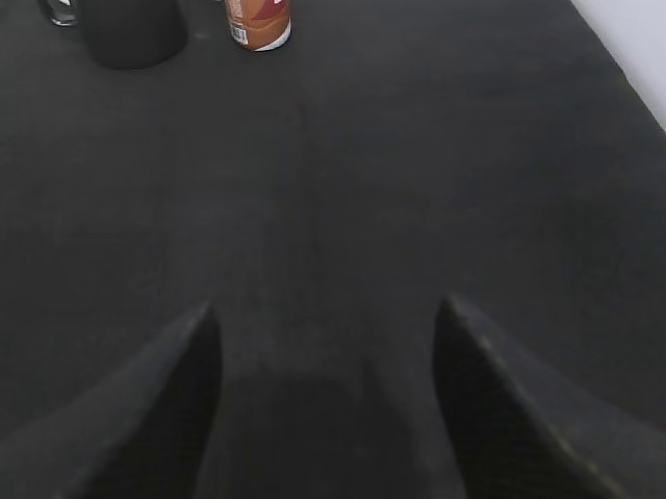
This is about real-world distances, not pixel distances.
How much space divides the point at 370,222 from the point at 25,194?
23.4cm

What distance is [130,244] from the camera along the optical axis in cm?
31.9

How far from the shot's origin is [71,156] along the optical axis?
1.212ft

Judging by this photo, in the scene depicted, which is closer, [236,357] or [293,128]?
[236,357]

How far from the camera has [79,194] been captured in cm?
34.6

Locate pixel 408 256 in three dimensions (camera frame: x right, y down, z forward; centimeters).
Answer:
(4.4, 1.5, 30.6)

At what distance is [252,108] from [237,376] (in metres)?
0.215

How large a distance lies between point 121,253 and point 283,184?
0.110 metres

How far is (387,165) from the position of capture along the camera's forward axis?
35.2 centimetres

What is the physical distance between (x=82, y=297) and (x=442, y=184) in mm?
232

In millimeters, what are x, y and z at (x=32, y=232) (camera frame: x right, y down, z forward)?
(-192, 1, 328)

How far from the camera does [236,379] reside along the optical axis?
0.264 meters

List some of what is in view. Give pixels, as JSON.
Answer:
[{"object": "black mug", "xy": [133, 29]}, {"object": "coffee", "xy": [258, 23]}]

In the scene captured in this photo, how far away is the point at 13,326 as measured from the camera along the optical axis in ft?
0.939

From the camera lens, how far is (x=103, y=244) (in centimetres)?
32.0

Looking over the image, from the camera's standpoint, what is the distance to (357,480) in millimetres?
232

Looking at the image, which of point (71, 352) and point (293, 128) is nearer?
point (71, 352)

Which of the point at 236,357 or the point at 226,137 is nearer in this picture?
the point at 236,357
